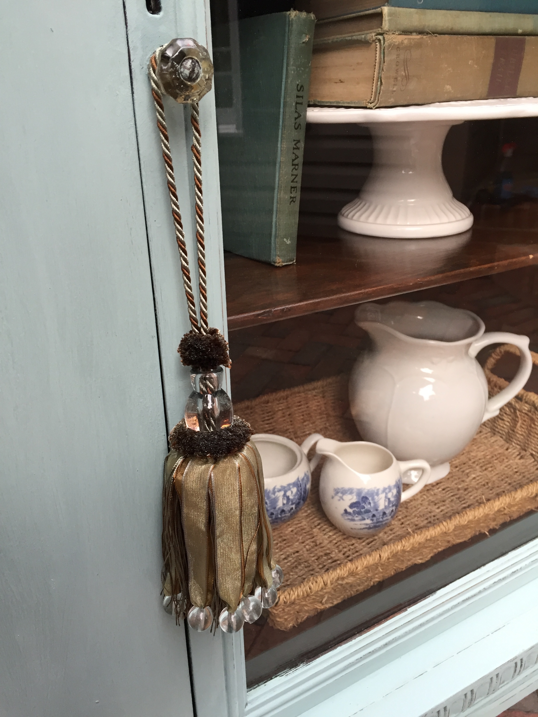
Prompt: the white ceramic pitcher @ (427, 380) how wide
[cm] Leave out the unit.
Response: 16.6

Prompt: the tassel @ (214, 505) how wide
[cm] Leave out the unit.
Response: 6.0

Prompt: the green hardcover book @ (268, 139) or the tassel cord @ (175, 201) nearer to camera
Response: tassel cord

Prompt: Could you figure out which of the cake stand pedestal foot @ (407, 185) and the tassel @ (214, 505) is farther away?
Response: cake stand pedestal foot

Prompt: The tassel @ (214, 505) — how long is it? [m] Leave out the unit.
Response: 0.180

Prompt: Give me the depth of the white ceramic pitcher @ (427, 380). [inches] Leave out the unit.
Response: 27.3

